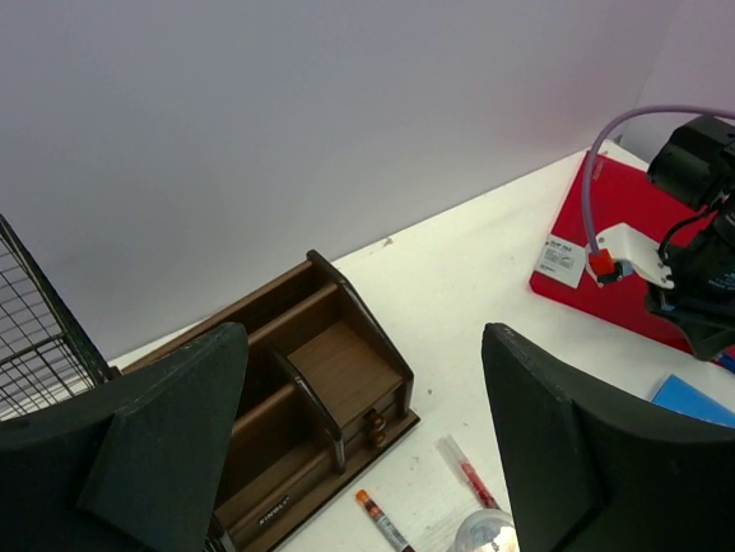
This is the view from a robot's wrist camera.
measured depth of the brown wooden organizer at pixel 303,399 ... 15 inches.
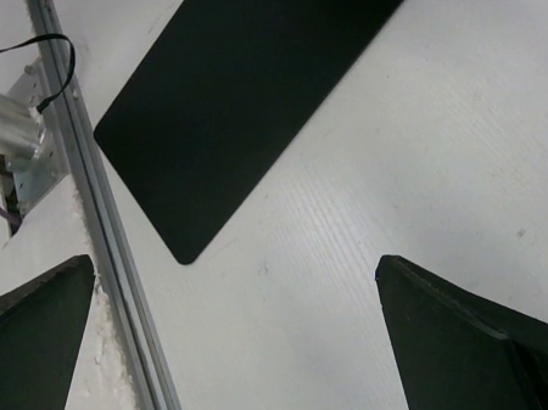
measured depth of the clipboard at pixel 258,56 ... 16 inches.
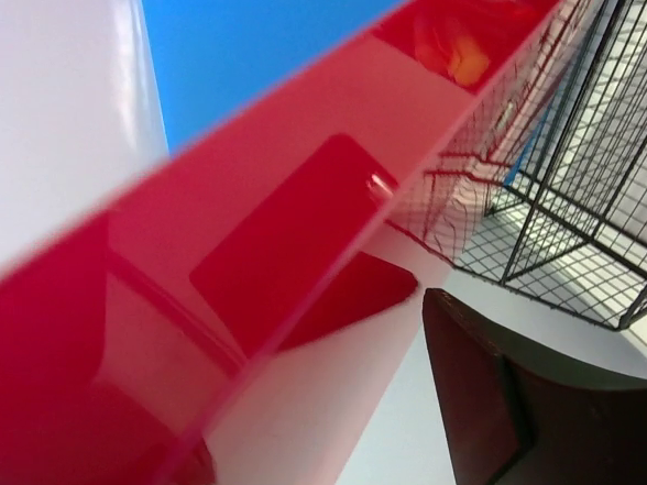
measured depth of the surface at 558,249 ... 18 inches.
